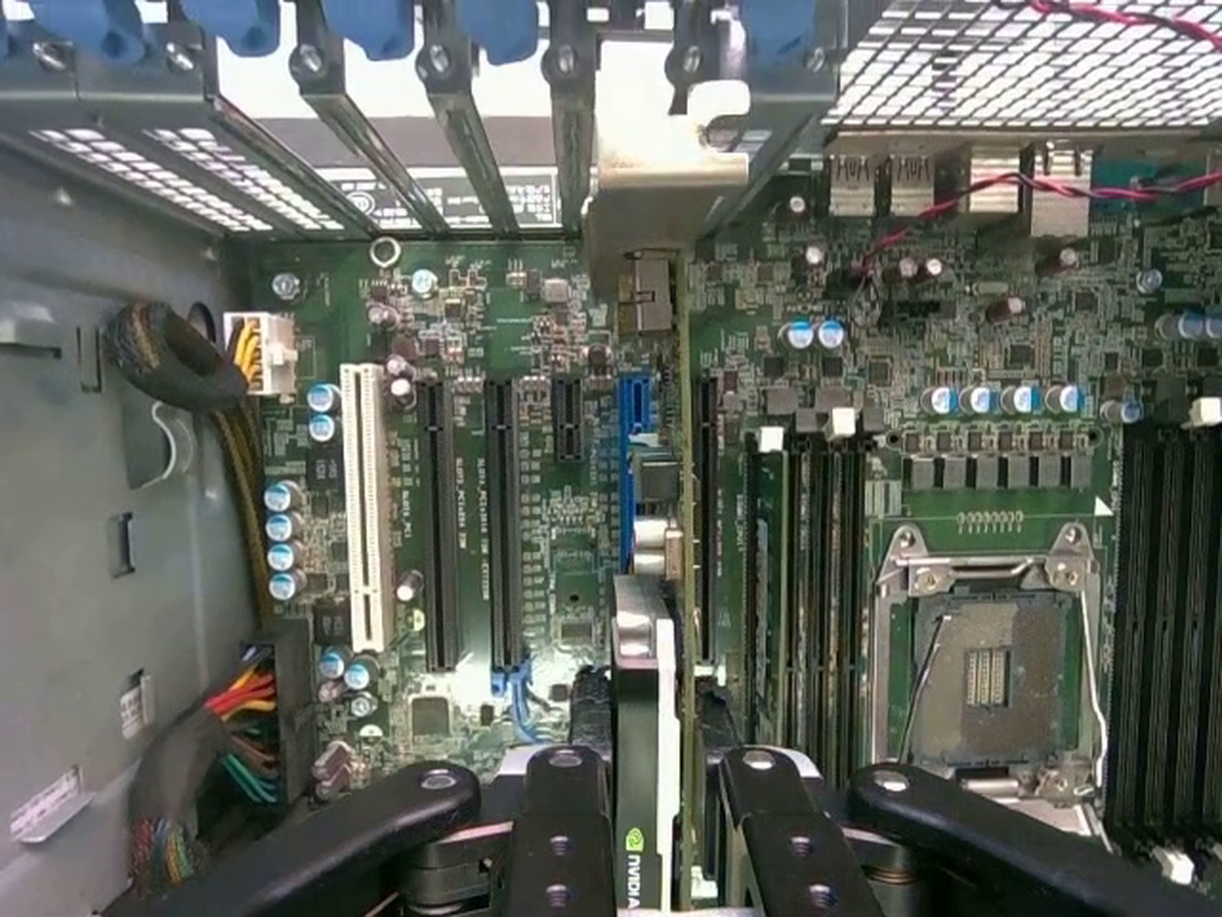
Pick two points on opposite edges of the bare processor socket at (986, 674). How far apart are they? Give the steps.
True size ≈ 7.3 cm
Opposite edges: (986, 554), (986, 768)
Size in pixels = 768 - 554 = 214 px
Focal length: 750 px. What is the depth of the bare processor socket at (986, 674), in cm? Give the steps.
Distance from the camera = focal length × true size / size in pixels = 750 × 7.3 / 214 = 25.6 cm
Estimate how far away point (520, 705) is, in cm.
24.0
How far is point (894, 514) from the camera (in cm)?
24.1
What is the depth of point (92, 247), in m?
0.164
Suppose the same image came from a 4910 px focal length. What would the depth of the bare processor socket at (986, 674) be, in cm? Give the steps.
Distance from the camera = focal length × true size / size in pixels = 4910 × 7.3 / 214 = 167.5 cm
